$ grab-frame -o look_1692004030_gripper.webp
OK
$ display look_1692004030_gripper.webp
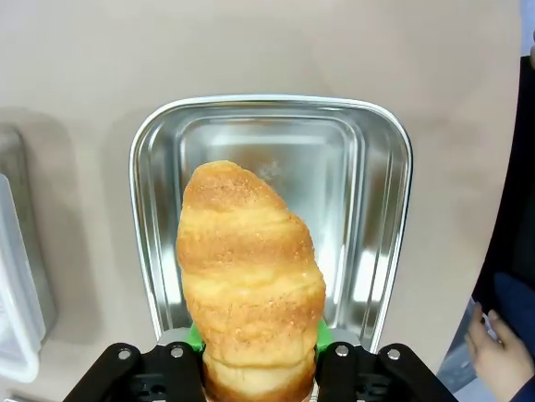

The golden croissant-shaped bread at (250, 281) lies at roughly 4 inches from the camera.
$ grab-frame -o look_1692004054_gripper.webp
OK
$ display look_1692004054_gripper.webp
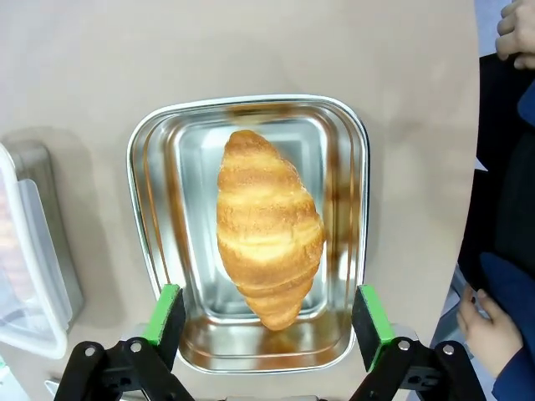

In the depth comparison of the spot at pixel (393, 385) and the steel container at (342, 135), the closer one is the spot at pixel (393, 385).
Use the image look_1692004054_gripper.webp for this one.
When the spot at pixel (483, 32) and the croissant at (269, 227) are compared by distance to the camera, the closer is the croissant at (269, 227).
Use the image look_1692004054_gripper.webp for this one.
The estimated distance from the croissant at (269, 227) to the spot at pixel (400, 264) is 5 inches.
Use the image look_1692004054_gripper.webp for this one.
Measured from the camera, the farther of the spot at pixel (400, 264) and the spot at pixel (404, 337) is the spot at pixel (400, 264).
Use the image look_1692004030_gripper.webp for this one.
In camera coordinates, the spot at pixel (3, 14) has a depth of 6 inches.
